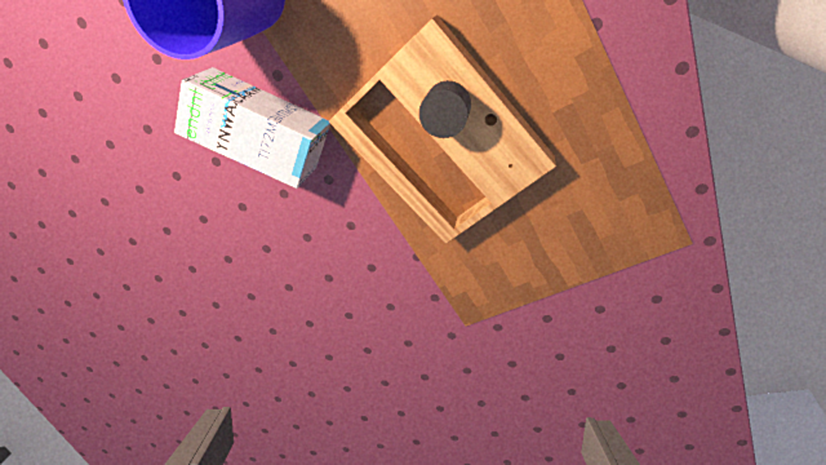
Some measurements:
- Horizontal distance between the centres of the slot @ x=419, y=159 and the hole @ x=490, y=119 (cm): 7.7 centimeters
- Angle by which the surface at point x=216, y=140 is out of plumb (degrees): 90°
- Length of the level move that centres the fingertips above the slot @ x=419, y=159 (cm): 9.6 centimeters
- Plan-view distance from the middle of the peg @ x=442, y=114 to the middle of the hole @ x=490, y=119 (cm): 4.0 centimeters
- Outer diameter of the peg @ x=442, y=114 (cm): 4.1 centimeters
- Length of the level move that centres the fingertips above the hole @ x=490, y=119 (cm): 3.0 centimeters
